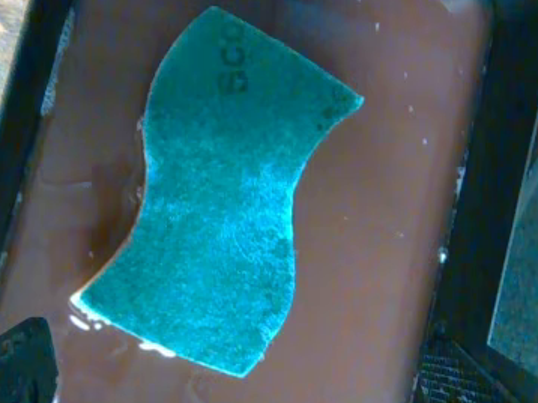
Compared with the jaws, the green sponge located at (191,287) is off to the left.
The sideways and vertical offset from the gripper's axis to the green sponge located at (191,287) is 1.6 centimetres to the left and 3.7 centimetres down.
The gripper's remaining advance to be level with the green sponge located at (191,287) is 6.3 centimetres.
